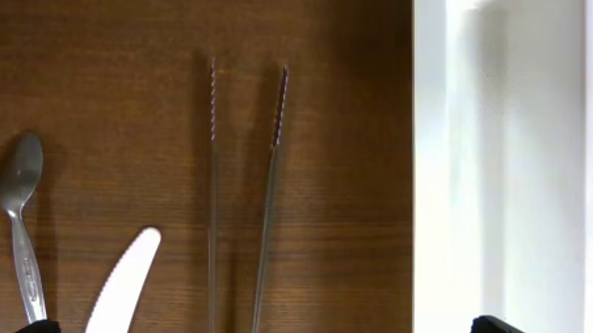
### How far into the scene is the point at (40, 302), counting from the camera?
Around 221 millimetres

### How far into the scene is the point at (306, 21), counting from the camera?
Around 256 millimetres

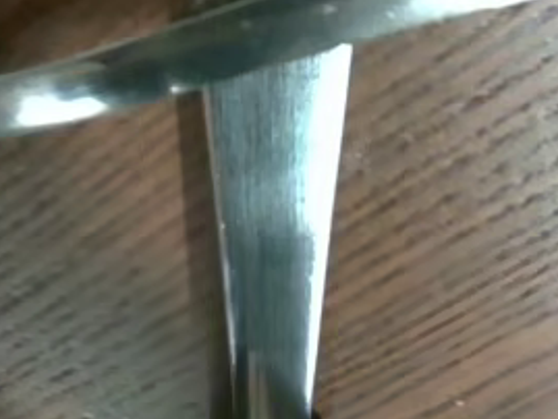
### How far into the scene is the point at (335, 79), counting from the camera?
Around 66 millimetres

### How far into the scene is the point at (428, 104), counting from the camera?
Around 71 millimetres

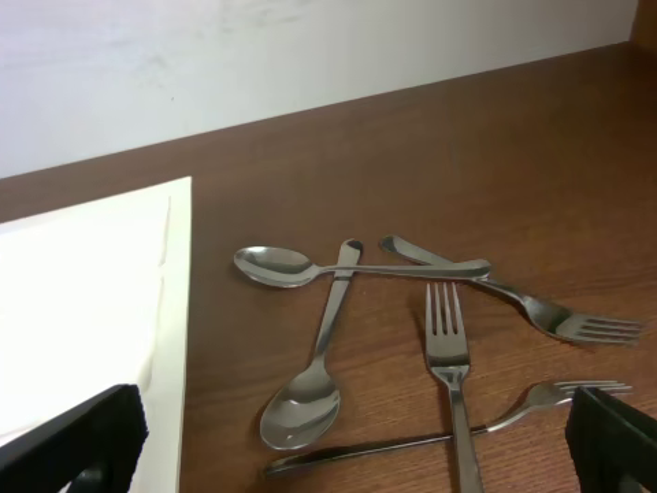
### How far into the scene is the point at (504, 165), counting from the camera?
Around 429 millimetres

### How far into the scene is the point at (320, 352), counting from the camera?
Around 292 millimetres

